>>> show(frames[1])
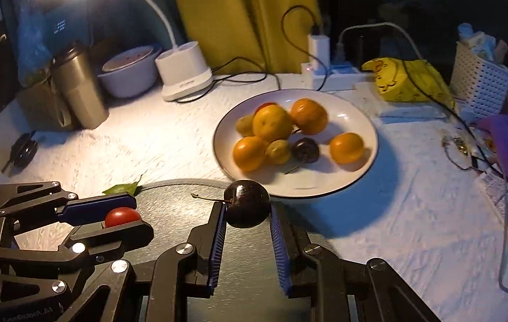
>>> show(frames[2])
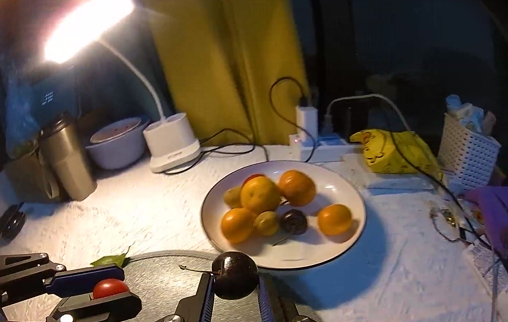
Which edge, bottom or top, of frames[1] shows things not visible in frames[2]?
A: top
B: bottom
B
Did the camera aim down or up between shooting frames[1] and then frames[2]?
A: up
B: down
A
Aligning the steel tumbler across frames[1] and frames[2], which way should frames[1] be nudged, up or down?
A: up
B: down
B
